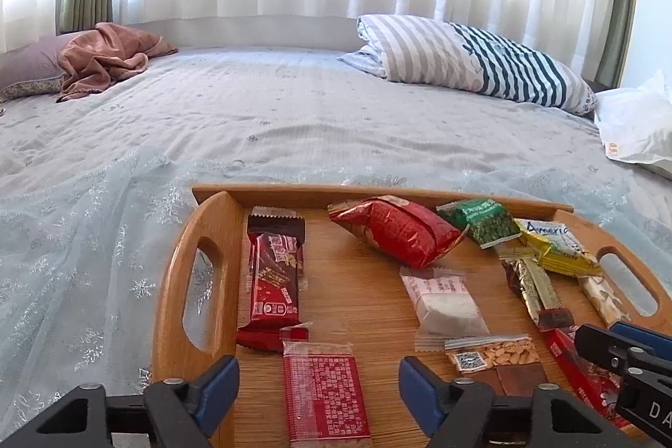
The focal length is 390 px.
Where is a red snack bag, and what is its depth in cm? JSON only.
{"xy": [408, 232], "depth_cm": 24.3}
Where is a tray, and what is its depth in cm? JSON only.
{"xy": [354, 283], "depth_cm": 24.5}
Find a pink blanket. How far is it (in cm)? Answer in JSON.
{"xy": [117, 46], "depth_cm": 91.0}
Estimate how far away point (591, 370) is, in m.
0.179
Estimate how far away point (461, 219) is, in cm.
30.1
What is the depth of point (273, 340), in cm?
19.5
